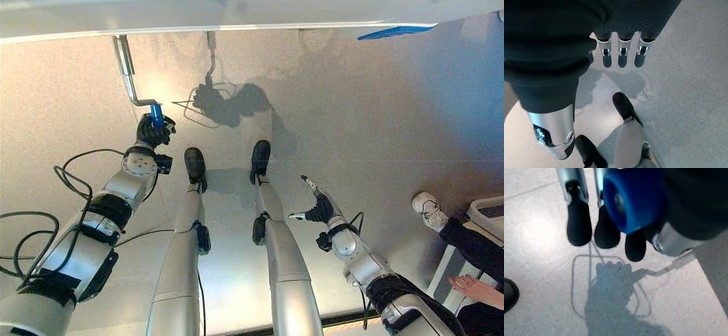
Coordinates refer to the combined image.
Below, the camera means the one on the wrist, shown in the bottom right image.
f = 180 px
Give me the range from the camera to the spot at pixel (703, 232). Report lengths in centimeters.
Approx. 7.9 cm.

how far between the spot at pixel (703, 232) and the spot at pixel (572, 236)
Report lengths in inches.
Approx. 3.0 in.

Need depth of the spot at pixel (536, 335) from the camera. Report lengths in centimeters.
Approx. 36.6 cm.

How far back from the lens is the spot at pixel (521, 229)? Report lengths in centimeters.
Approx. 40.4 cm.

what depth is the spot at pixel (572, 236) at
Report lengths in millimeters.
Approx. 116 mm.

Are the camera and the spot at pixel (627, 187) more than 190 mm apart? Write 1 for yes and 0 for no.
0

